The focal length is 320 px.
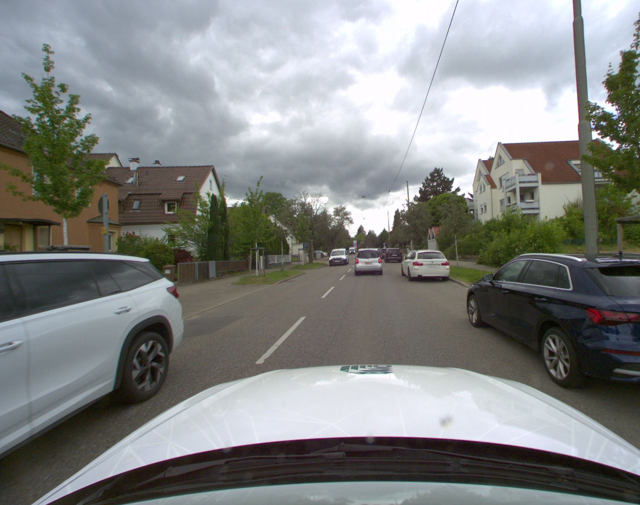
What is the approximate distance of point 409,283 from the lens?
1336cm

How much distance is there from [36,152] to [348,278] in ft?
42.9

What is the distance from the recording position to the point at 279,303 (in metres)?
10.2

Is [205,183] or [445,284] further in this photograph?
[205,183]

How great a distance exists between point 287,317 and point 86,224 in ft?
65.9

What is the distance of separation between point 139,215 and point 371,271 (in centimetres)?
2168

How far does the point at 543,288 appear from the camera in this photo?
359cm

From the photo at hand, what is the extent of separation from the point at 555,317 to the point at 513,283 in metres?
1.16

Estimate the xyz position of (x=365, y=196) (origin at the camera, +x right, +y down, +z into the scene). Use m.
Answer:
(6.32, -7.56, 42.29)

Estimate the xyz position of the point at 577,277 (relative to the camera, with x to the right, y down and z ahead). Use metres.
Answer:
(2.81, 0.27, 3.10)

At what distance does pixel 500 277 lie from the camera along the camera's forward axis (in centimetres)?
501

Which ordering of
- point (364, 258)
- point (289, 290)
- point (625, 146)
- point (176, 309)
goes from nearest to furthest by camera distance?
point (176, 309) → point (625, 146) → point (289, 290) → point (364, 258)

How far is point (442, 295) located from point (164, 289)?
8.19 m

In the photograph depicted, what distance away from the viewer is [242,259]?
24.9 m

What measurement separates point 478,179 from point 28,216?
46035 millimetres

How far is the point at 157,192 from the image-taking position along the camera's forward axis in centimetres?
2984

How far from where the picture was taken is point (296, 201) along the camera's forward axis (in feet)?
114

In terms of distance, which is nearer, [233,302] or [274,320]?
[274,320]

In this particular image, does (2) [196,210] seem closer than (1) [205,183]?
Yes

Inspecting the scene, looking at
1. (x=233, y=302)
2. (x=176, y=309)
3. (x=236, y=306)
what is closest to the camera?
(x=176, y=309)

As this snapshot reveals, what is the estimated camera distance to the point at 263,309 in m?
9.34

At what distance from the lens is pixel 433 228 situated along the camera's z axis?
3837 centimetres

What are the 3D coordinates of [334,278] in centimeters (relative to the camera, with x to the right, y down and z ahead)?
(88, 143, 1785)
